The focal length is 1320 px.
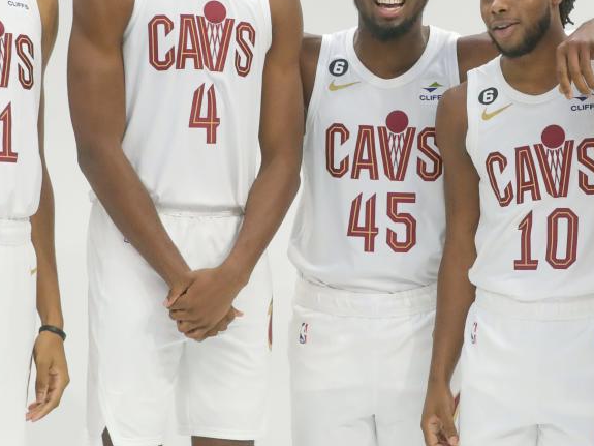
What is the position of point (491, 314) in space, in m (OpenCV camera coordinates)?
(0.48, 0.22, 3.24)

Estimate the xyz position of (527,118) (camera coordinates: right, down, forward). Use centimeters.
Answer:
(57, -26, 324)

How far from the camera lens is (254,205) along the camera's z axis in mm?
3306

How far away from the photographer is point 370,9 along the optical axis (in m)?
3.43

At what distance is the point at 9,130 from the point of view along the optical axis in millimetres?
3160

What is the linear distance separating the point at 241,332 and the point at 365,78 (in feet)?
2.48

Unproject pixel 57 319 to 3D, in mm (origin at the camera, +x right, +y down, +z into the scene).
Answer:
(-606, 242, 3411)

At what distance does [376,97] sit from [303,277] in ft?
1.70

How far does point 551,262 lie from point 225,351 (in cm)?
84

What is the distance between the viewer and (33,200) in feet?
10.6

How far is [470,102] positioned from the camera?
3293 millimetres

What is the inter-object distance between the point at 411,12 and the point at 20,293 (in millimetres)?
1220

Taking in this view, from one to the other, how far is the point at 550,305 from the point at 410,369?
1.38 ft

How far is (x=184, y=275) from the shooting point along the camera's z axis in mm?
3204

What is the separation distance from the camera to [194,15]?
330 centimetres

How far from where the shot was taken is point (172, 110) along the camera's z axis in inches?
130

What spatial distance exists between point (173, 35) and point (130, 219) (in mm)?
475

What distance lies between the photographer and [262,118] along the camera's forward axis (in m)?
3.43
